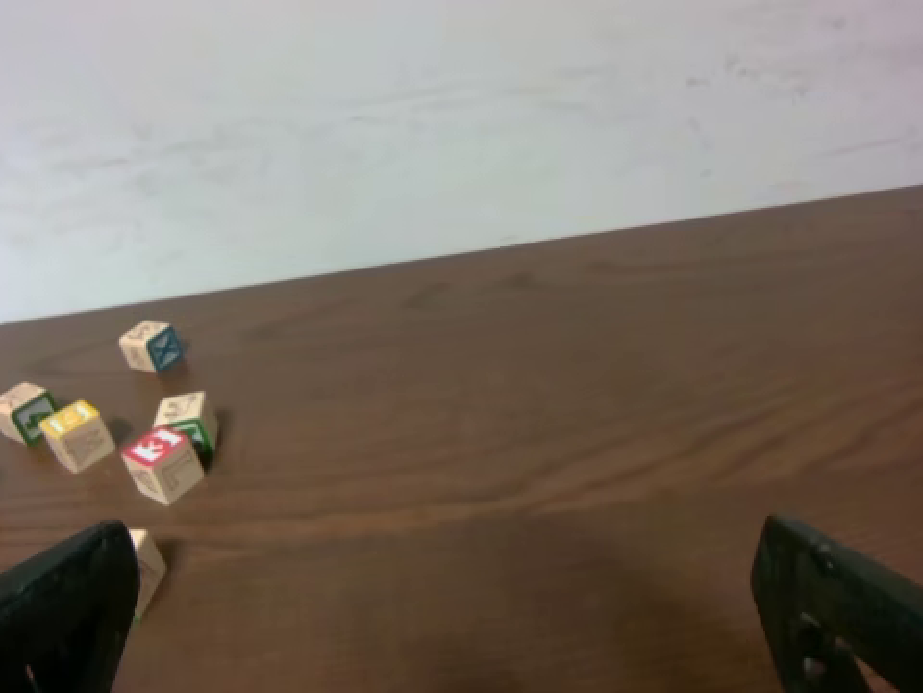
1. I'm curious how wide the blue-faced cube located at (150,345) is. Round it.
4cm
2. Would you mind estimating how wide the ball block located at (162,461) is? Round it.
4cm
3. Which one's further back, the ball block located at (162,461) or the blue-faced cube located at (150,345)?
the blue-faced cube
